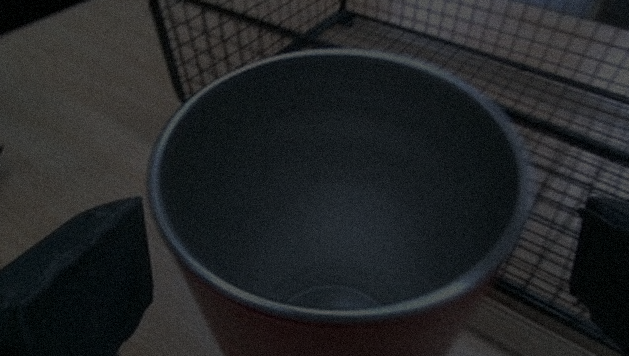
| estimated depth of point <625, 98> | 31.2 cm |
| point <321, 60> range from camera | 13.6 cm |
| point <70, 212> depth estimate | 25.8 cm |
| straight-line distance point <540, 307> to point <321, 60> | 16.0 cm |
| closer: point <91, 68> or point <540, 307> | point <540, 307> |
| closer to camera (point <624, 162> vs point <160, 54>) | point <624, 162> |
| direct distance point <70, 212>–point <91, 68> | 16.3 cm |
